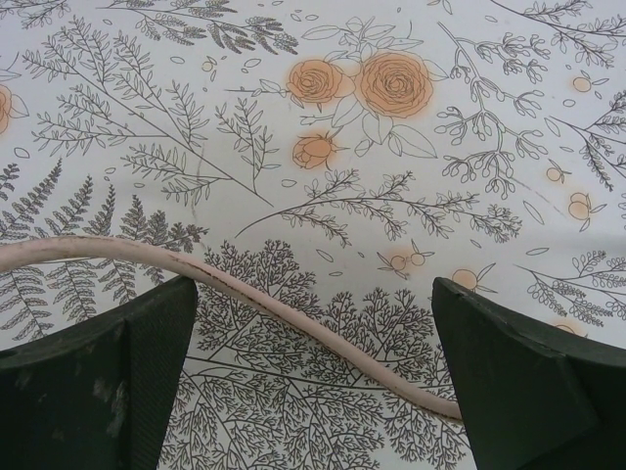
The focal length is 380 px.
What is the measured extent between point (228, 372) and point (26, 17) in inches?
8.75

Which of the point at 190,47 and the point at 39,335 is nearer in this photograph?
the point at 39,335

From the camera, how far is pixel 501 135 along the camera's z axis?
190 millimetres

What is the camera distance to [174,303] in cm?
12.6

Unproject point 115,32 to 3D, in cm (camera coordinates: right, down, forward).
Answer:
(-10.6, -11.1, 20.8)

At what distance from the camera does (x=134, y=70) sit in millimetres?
202

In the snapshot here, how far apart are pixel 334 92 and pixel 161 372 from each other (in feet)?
0.50

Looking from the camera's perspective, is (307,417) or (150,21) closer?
(307,417)

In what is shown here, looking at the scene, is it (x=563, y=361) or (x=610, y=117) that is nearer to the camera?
(x=563, y=361)

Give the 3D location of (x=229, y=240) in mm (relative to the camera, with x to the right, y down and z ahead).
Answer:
(-37, 2, 178)

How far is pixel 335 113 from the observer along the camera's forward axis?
0.19 metres

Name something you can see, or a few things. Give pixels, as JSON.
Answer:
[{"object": "pink cord", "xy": [294, 315]}]

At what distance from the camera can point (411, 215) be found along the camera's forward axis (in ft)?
0.59

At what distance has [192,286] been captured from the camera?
145 mm

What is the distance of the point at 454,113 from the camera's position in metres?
0.19

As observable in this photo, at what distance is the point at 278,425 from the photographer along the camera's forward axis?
0.518ft

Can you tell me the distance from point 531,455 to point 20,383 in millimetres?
98

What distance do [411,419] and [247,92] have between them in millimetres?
172
